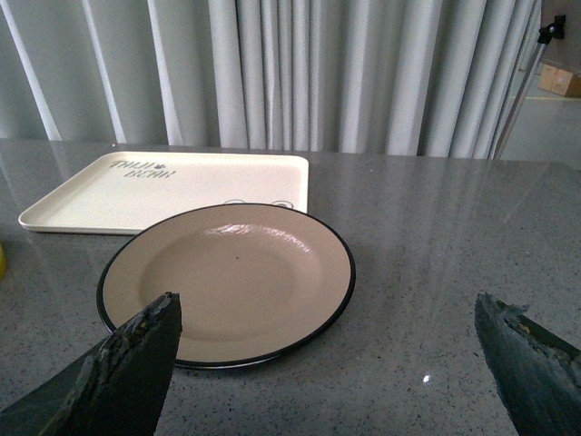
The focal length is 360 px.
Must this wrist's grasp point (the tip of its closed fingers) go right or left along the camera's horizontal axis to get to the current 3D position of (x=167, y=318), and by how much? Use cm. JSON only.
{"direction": "left", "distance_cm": 3.8}

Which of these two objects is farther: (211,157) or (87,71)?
(87,71)

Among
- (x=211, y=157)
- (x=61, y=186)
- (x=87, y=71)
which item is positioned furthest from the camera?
(x=87, y=71)

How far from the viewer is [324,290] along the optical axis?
31.1 cm

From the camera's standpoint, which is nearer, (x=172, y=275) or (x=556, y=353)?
(x=556, y=353)

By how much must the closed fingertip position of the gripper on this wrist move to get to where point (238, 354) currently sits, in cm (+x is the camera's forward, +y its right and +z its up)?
(14.6, -4.4, -6.8)

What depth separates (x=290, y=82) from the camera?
66.5cm

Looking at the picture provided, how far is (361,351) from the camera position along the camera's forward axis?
30.3 cm

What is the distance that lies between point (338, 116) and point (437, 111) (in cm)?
18.4

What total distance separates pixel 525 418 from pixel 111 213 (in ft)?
1.705

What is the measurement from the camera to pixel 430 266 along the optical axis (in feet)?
1.328

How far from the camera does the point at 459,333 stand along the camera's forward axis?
320mm

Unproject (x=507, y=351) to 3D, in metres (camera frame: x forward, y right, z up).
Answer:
(0.085, 0.051, -0.031)

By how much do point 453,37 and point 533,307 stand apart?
47.0 cm

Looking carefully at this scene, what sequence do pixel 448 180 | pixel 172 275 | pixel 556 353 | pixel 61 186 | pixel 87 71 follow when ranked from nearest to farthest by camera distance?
pixel 556 353 < pixel 172 275 < pixel 61 186 < pixel 448 180 < pixel 87 71

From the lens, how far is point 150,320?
8.3 centimetres

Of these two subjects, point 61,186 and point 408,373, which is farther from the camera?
point 61,186

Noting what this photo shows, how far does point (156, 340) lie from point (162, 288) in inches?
10.47

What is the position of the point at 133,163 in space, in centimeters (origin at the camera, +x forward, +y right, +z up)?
(65.1, -28.4, 10.7)

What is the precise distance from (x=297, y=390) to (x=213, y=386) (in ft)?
0.208

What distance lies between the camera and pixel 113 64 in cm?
67.6

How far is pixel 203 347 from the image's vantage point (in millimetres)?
258

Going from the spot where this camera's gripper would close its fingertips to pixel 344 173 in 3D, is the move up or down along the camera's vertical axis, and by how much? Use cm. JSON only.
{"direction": "up", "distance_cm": 10.8}

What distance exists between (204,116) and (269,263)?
0.474m

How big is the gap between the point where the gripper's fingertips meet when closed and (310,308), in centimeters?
20.0

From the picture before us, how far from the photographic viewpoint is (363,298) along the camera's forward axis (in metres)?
0.358

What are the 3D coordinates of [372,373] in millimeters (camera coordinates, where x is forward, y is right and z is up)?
(284, 65, -119)
